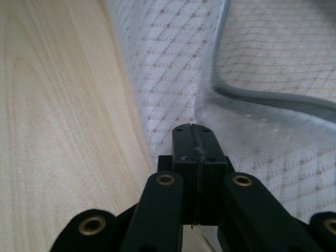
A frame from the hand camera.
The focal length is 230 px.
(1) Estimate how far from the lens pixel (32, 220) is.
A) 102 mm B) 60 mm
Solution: A) 102 mm
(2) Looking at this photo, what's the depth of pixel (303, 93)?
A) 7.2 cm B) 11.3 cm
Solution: B) 11.3 cm
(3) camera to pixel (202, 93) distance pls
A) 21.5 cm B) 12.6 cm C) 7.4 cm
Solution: B) 12.6 cm
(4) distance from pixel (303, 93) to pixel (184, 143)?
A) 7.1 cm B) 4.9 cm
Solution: A) 7.1 cm
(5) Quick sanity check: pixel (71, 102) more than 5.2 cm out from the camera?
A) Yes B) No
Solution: A) Yes
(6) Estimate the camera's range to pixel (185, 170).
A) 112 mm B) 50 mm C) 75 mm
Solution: C) 75 mm
